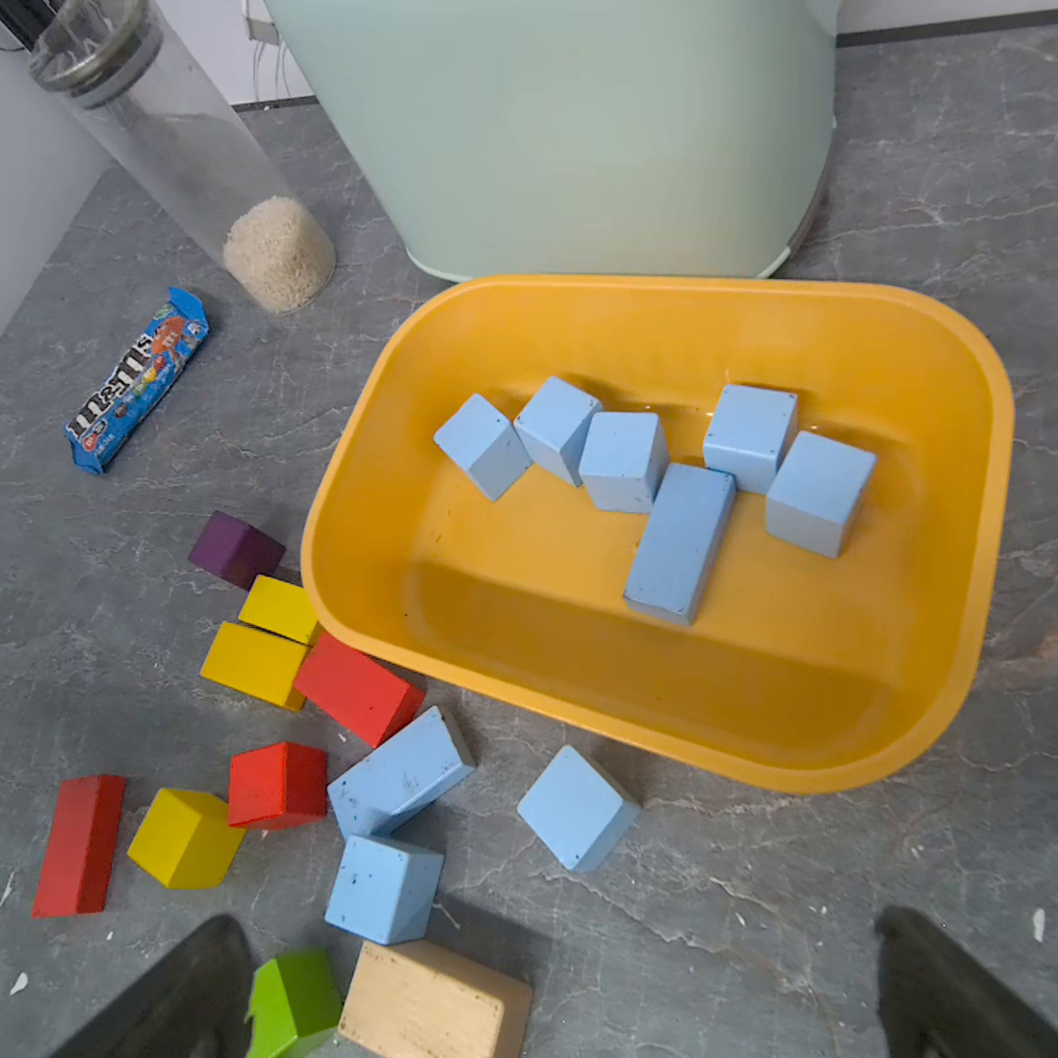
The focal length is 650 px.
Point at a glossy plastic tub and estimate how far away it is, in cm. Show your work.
Position in the image: (658, 320)
Edges: (363, 388), (993, 591)
Span in pixels = √((993 − 363)² + (591 − 388)²) = 662 px
Real span ≈ 24.8 cm
Distance = focal length × real span ÷ span in pixels = 650 × 24.8 ÷ 662 = 24.4 cm
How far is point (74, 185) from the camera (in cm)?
63.3
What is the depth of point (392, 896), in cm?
24.1
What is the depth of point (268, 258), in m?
0.40
